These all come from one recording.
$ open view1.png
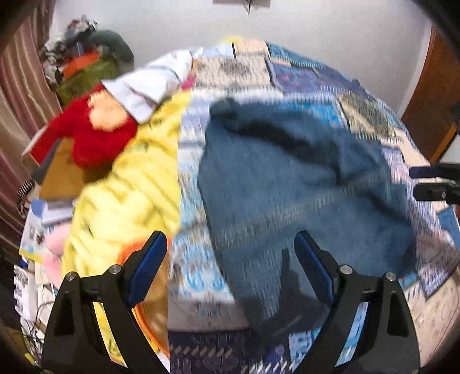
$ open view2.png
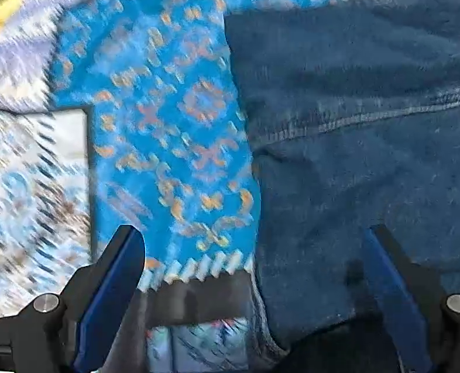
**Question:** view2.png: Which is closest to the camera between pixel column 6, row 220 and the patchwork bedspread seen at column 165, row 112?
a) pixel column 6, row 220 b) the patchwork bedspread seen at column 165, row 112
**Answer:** a)

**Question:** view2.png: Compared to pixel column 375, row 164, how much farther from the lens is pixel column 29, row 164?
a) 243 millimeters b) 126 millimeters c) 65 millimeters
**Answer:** c)

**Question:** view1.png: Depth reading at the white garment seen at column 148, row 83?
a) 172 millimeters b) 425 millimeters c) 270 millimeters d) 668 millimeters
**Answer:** b)

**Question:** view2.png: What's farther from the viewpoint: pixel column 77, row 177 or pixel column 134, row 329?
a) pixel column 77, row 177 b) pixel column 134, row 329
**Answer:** a)

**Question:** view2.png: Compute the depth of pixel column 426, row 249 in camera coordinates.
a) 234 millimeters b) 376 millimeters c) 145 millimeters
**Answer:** c)

